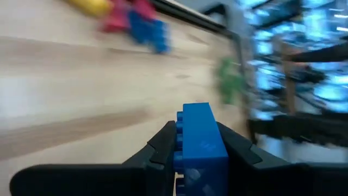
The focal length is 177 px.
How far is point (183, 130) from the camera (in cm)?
9.0
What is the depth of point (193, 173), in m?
0.070
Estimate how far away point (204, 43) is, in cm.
53.1
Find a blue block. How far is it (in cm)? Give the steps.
Pixel: (201, 142)
Endpoints: (181, 149), (225, 149)
Span in pixels = 225 − 181 = 44 px
Real span ≈ 1.8 cm
Depth = focal length × real span / span in pixels = 177 × 1.8 / 44 = 7.2 cm
